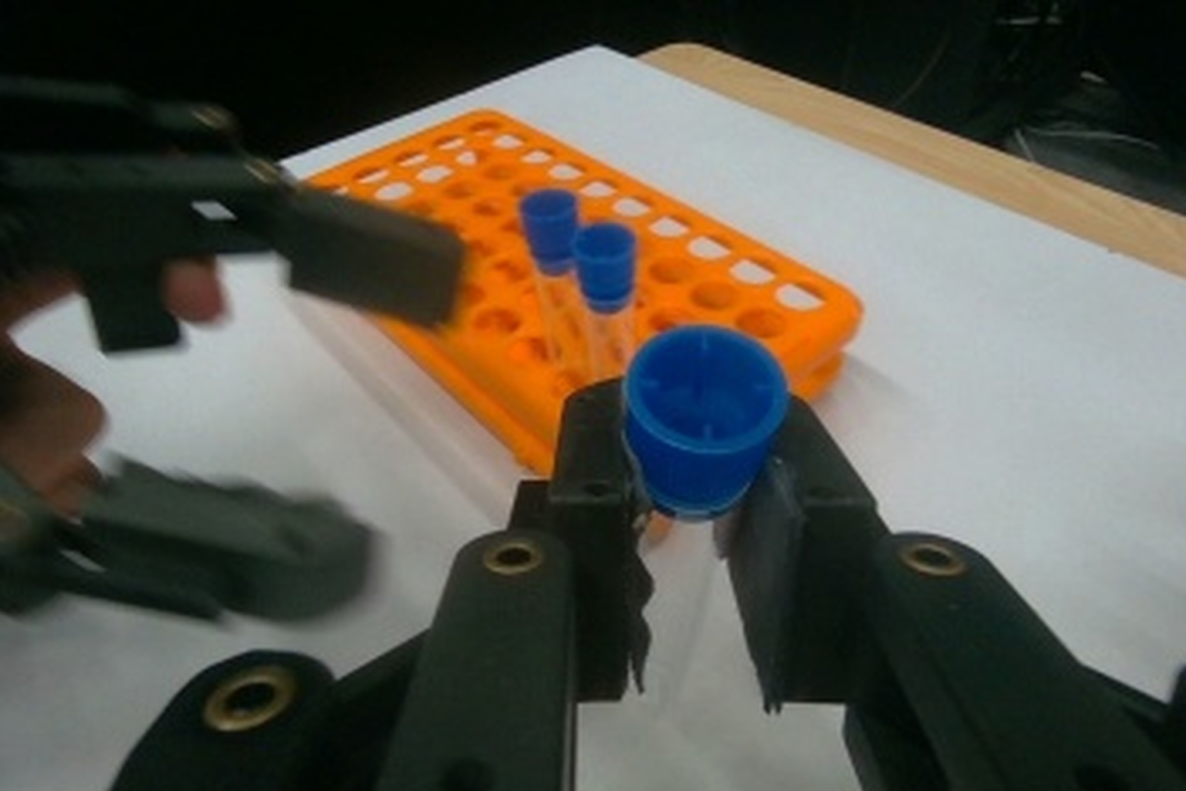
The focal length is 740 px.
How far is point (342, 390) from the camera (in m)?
0.315
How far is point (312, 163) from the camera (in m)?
0.458
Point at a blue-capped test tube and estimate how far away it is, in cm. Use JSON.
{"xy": [545, 207], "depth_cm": 19.2}
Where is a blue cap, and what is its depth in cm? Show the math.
Pixel: (606, 245)
Opposite edges: (603, 224), (603, 312)
Span in pixels = 312 − 224 = 88 px
True span ≈ 2.2 cm
Depth = focal length × true span ÷ span in pixels = 740 × 2.2 ÷ 88 = 18.5 cm
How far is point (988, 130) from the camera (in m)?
1.606
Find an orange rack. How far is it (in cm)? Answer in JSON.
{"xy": [457, 174], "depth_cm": 34.7}
